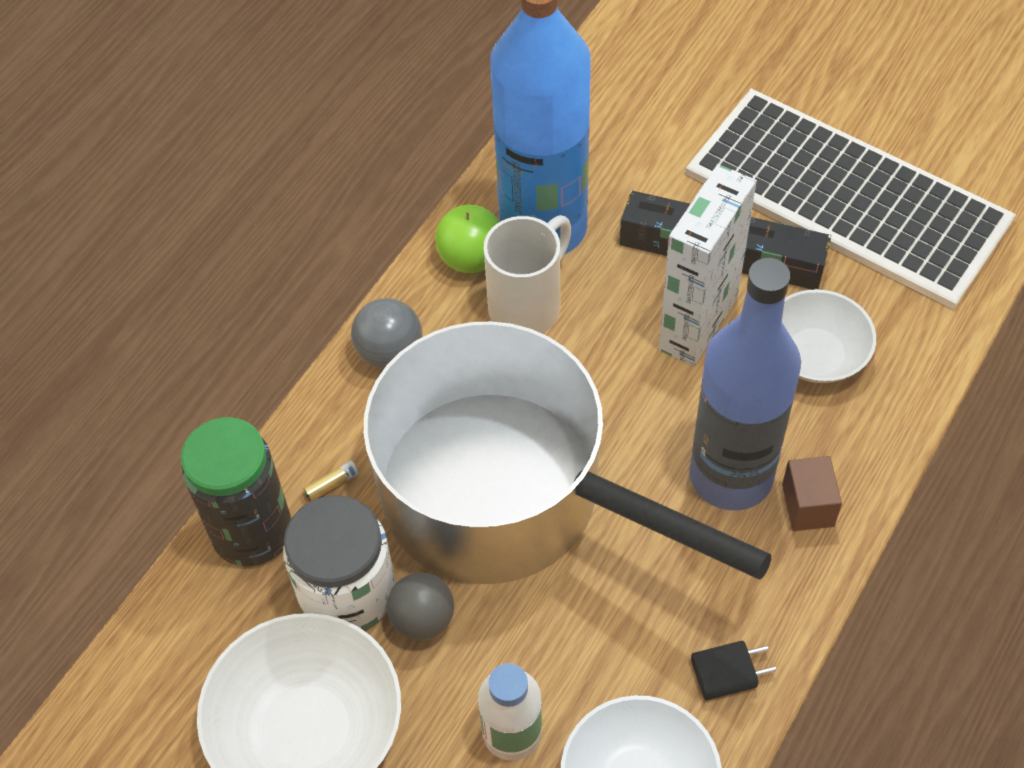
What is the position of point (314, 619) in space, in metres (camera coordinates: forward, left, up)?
(1.273, 0.163, -0.195)

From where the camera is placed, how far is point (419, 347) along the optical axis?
1339mm

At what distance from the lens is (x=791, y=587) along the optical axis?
1325mm

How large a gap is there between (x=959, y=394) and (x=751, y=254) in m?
0.233

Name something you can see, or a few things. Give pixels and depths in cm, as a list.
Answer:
- plug (727,669): 126.8 cm

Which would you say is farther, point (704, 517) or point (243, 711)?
point (704, 517)

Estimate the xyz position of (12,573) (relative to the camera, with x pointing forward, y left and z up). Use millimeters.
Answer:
(2287, 741, -281)

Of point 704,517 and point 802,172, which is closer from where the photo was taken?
point 704,517

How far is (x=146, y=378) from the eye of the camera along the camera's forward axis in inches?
97.04

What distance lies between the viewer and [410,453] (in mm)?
1402

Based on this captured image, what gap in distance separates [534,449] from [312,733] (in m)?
0.323

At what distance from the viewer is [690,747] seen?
4.057 feet

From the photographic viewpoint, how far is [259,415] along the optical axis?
2.422 meters

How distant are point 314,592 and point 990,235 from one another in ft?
2.450

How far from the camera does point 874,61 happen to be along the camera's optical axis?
164.9cm

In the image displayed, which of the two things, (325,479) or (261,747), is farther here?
(325,479)

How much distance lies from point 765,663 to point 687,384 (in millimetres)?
281

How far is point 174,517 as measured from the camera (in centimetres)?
232.9
